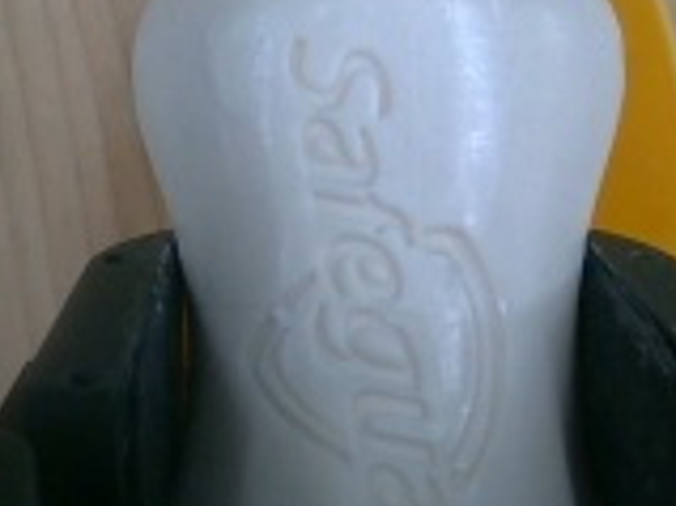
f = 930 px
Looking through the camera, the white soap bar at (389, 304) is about eight centimetres away.
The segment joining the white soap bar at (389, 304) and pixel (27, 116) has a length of twelve centimetres.
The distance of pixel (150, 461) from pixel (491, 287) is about three centimetres.
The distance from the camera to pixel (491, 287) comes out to eight centimetres.
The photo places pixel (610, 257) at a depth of nine centimetres.
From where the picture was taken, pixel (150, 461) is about eight centimetres away.
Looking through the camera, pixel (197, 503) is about eight centimetres away.
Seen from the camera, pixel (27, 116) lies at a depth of eighteen centimetres.
